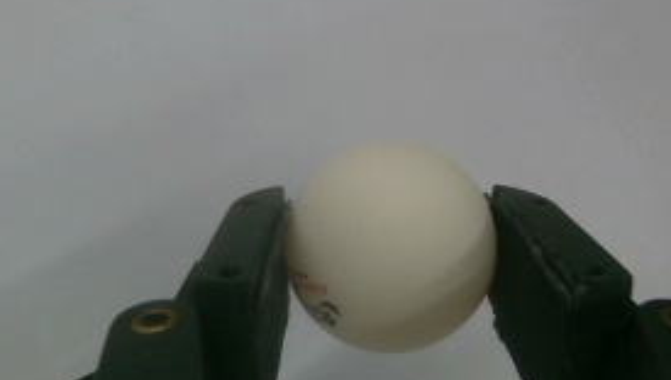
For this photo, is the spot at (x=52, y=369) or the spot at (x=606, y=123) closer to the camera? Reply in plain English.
Checking the spot at (x=52, y=369) against the spot at (x=606, y=123), the one with less depth is the spot at (x=52, y=369).
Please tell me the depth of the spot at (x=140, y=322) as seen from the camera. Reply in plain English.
Looking through the camera, the spot at (x=140, y=322) is about 6.9 centimetres away.
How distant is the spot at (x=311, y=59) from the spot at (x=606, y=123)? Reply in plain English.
The distance separating the spot at (x=606, y=123) and the spot at (x=311, y=59) is roughly 14.1 centimetres.
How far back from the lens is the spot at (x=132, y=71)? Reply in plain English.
In this image, the depth of the spot at (x=132, y=71) is roughly 22.2 centimetres.
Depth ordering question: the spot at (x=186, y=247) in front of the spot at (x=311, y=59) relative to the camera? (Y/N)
Y
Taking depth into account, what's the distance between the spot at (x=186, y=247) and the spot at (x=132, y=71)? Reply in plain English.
The distance of the spot at (x=186, y=247) from the spot at (x=132, y=71) is about 8.6 centimetres.
